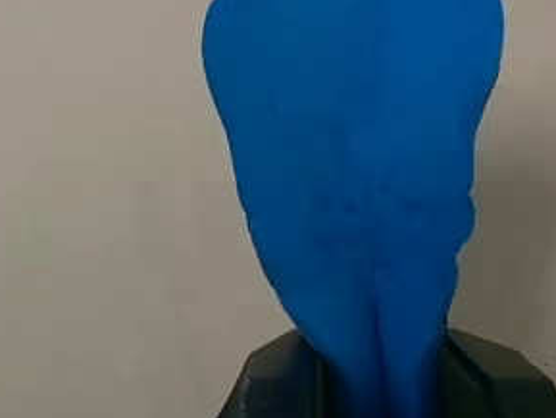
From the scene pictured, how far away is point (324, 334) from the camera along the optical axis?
87mm

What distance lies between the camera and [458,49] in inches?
3.70

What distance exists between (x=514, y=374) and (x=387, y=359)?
0.01 m

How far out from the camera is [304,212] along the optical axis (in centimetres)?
9.0

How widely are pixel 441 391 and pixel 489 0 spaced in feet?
0.16

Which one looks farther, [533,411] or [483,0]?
[483,0]

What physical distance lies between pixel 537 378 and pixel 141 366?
0.10m

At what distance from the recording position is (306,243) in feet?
0.29

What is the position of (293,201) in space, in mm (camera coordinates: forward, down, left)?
(91, -1, -2)

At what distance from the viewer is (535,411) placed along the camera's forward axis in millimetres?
71

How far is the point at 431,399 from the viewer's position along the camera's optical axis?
0.280ft

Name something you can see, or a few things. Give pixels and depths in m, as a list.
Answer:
- eraser [356, 226]: 0.090 m

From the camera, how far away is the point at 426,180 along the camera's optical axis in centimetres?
9.0

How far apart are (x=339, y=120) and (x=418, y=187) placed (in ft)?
0.04

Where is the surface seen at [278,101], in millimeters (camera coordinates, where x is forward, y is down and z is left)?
(93, -13, 0)

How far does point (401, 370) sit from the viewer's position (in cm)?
8.5
